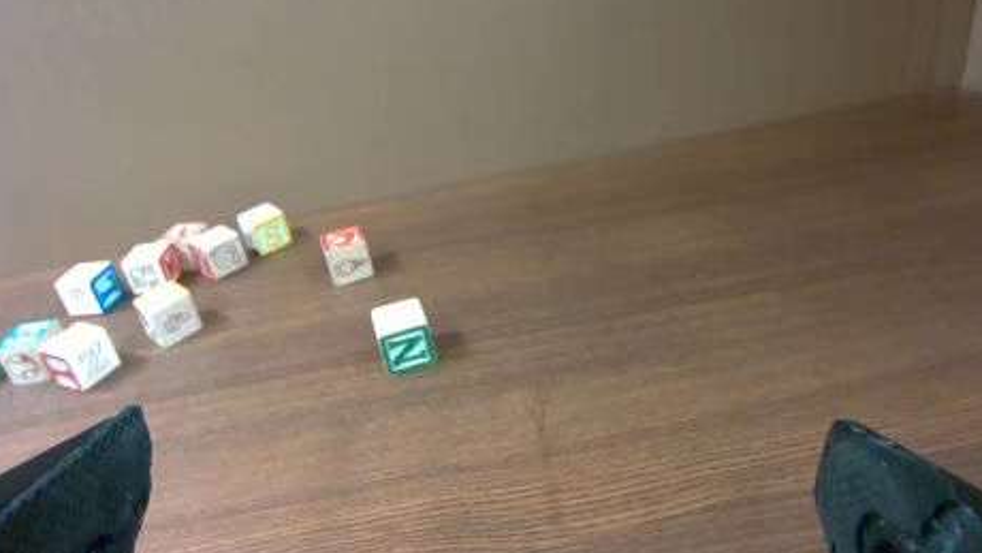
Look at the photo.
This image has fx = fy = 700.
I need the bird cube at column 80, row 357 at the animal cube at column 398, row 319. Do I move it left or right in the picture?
right
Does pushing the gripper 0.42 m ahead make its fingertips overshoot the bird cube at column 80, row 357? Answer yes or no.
yes
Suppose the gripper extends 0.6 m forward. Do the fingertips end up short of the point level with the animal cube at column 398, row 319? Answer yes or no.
no
